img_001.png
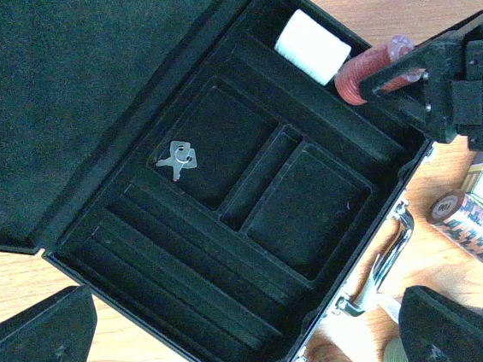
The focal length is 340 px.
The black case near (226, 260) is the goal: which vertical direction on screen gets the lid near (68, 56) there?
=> down
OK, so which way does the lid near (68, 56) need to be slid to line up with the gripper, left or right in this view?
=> right
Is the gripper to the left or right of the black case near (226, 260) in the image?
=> right
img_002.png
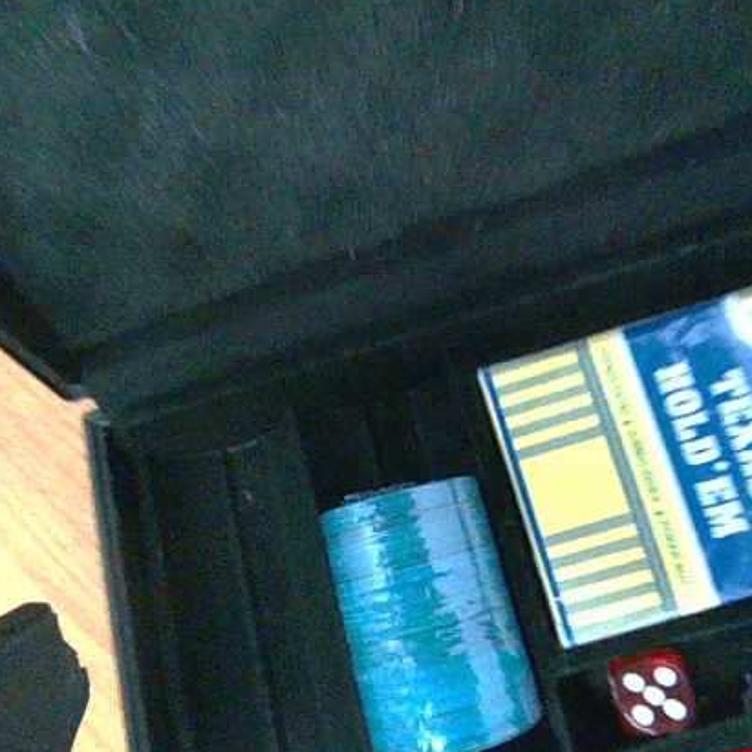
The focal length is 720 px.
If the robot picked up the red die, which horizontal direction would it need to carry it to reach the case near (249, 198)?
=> left
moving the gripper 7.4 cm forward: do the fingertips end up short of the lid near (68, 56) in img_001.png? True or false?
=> true
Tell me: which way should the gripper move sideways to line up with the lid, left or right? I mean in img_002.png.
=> left
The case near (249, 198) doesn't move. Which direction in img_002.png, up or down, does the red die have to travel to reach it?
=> up
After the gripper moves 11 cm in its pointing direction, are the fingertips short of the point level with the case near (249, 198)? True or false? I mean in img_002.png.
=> false
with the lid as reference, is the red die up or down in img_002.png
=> down
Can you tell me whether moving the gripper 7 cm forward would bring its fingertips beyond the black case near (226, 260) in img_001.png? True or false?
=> false
